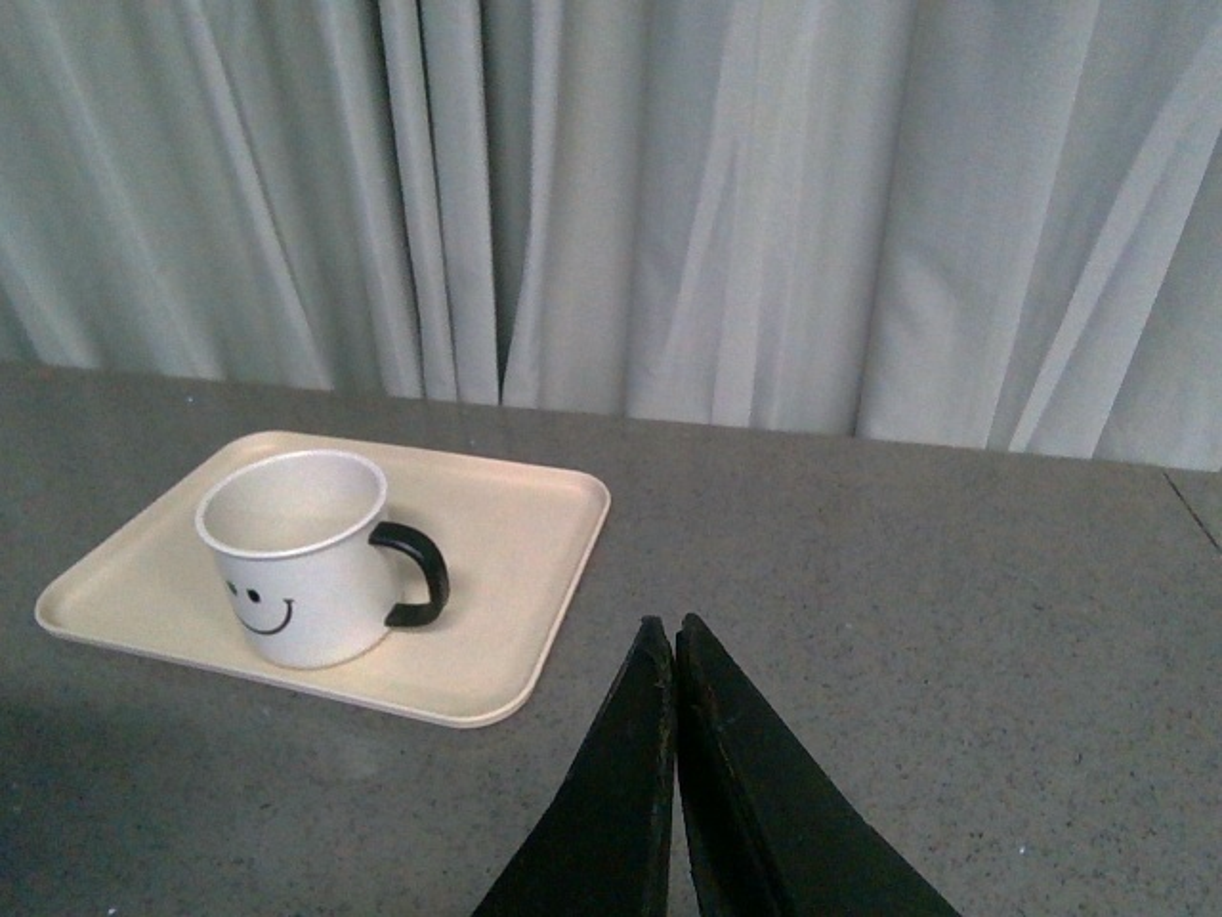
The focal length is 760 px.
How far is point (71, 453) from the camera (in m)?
0.603
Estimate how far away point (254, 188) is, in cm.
58.8
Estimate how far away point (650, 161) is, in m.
0.519
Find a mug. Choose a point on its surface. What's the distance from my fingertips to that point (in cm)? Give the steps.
Where the fingertips would meet: pixel (671, 638), depth ~ 10.0 cm
Mug: pixel (294, 526), depth ~ 43.0 cm
Forward = object depth - fingertip depth = 43.0 - 10.0 = 33.0 cm
Right of the fingertips ~ -18.7 cm
Down from the fingertips ~ 1.1 cm
Distance = sqrt(forward**2 + right**2 + down**2) = sqrt(33.0**2 + (-18.7)**2 + 1.1**2) = 37.9 cm
